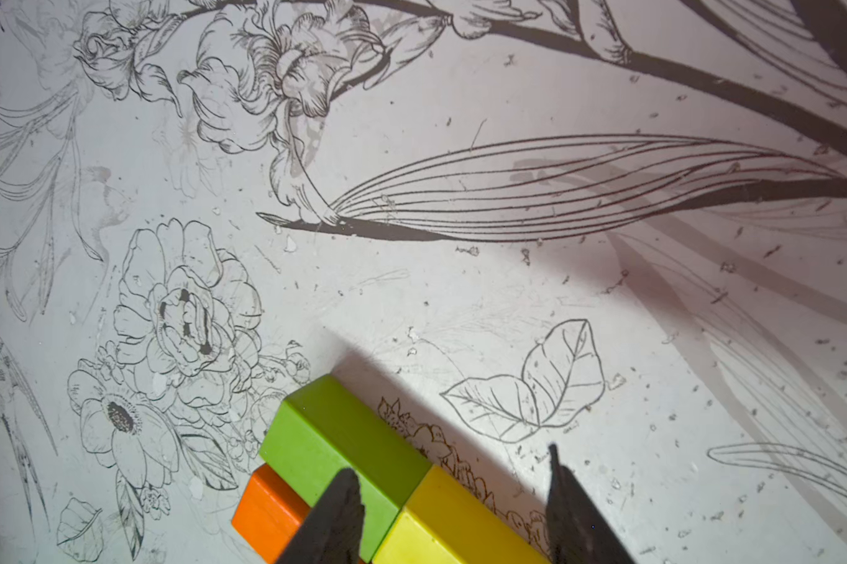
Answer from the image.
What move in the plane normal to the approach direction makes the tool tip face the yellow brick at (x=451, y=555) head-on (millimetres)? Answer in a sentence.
The lateral and vertical move bringing the gripper in line with the yellow brick at (x=451, y=555) is 0 millimeters left and 64 millimeters down.
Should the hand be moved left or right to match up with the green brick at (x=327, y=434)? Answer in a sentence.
Horizontally, the green brick at (x=327, y=434) is offset from the gripper to the left.
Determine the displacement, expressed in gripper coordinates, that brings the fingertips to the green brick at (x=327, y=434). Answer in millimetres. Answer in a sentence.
Measured from the fingertips in the gripper frame, the green brick at (x=327, y=434) lies 49 millimeters left, 43 millimeters down and 54 millimeters forward.
